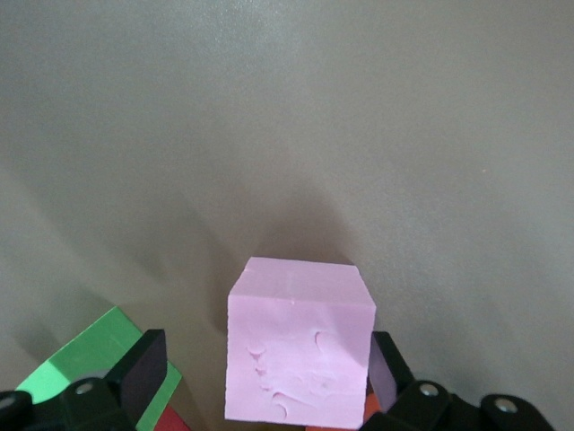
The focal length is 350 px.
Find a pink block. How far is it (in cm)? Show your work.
Position in the image: (301, 321)
Edge pixels: (228, 337), (369, 347)
Apparent size = √((369 − 228)² + (347 − 337)²) = 141 px
Actual size ≈ 5.9 cm
Distance from the camera = focal length × actual size ÷ apparent size = 350 × 5.9 ÷ 141 = 14.6 cm
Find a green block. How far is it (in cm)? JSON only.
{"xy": [100, 346], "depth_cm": 18.5}
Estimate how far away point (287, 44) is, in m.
0.184
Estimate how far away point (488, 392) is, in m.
0.212
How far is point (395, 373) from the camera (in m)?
0.116
